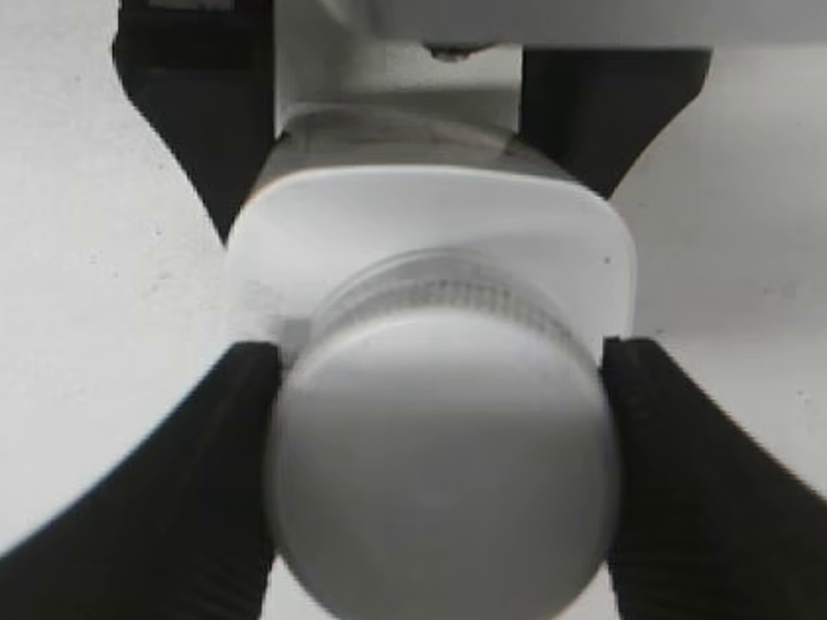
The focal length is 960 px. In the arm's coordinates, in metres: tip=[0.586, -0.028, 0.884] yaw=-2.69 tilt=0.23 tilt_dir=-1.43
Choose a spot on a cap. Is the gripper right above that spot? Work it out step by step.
Cap: at (445, 502)
Spot straight below the gripper: (444, 415)
Offset right in the picture ≈ -0.003 m
Offset up in the picture ≈ 0.001 m
Picture right, in the arm's axes = (cos(yaw), sin(yaw)) = (cos(-2.69), sin(-2.69)) = (-0.900, -0.436)
Picture up, in the arm's axes = (-sin(yaw), cos(yaw)) = (0.436, -0.900)
Move = offset right * picture right + offset up * picture up = -0.003 * (-0.900, -0.436) + 0.001 * (0.436, -0.900) = (0.003, 0.000) m
New position = tip + move = (0.586, -0.028) + (0.003, 0.000) = (0.589, -0.028) m
Distance to move = sqrt(0.003^2 + 0.000^2) = 0.003 m
Lined up (within 0.02 m)? 0.003 < 0.02, so yes
